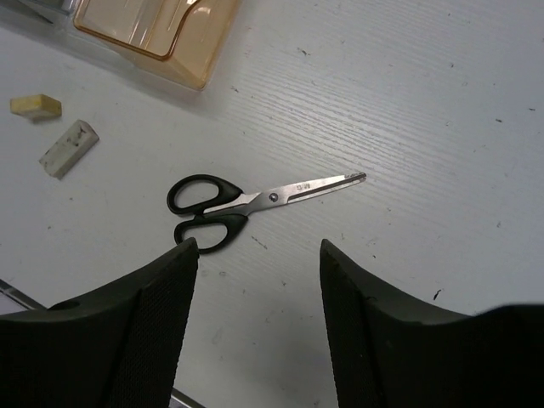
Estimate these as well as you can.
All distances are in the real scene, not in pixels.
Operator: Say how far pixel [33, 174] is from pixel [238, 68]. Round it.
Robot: 21 centimetres
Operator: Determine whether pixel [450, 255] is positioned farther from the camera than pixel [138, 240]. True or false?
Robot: False
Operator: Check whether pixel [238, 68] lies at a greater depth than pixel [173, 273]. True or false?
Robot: True
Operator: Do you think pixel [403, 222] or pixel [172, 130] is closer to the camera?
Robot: Pixel [403, 222]
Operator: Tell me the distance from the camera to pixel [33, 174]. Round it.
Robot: 31 centimetres
